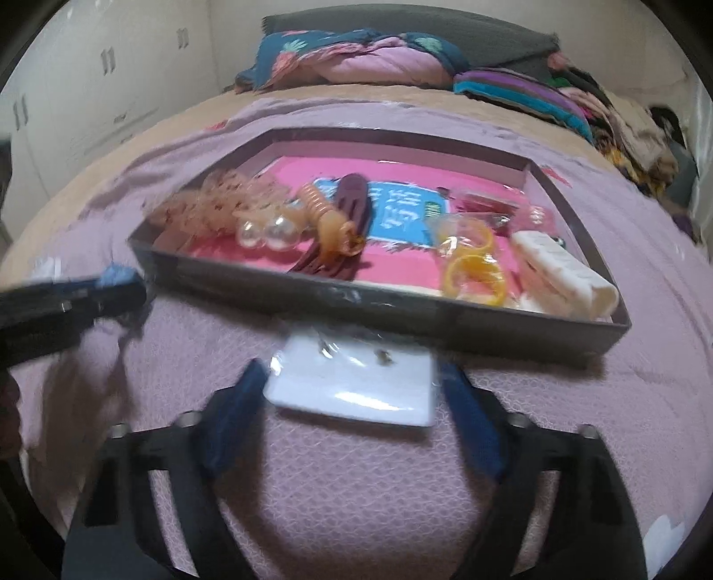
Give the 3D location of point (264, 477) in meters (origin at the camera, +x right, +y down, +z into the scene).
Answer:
(-0.036, 0.073, 0.087)

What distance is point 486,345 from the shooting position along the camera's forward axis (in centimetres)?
11.2

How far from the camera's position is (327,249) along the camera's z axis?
5.77 inches

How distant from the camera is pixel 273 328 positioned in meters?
0.133

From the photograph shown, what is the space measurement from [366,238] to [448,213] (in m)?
0.061

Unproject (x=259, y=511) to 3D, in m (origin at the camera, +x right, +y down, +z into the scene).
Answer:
(-0.037, 0.086, 0.077)

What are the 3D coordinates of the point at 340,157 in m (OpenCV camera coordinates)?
(-0.016, -0.152, 0.282)

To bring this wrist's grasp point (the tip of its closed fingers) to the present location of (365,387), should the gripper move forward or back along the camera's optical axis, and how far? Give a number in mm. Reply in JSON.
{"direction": "back", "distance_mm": 30}

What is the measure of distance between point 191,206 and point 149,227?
3.6 cm

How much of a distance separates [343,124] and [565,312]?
1.267 feet

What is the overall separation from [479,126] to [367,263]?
1.467ft

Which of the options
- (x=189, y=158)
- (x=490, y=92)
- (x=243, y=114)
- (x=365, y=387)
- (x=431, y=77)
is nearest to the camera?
(x=365, y=387)

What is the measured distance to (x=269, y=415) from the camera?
104mm

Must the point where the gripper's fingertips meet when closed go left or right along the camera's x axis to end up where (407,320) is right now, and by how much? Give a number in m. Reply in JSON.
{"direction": "right", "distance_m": 0.021}

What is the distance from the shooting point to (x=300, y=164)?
0.900 feet

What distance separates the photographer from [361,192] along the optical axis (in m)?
0.182

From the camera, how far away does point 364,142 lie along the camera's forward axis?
269mm

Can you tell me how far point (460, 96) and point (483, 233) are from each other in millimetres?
989

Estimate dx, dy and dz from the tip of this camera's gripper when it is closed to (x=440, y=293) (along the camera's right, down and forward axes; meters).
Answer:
(0.046, -0.036, 0.017)

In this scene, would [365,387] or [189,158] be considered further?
[189,158]

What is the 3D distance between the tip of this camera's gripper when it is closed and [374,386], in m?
0.031

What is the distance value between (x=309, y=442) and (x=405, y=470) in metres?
0.040

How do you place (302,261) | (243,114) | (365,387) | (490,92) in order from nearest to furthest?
1. (365,387)
2. (302,261)
3. (243,114)
4. (490,92)

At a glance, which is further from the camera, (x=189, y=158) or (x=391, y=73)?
(x=391, y=73)

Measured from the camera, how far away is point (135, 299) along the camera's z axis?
0.422 feet

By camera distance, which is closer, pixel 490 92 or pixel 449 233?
pixel 449 233

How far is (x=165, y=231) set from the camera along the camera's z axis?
159 millimetres
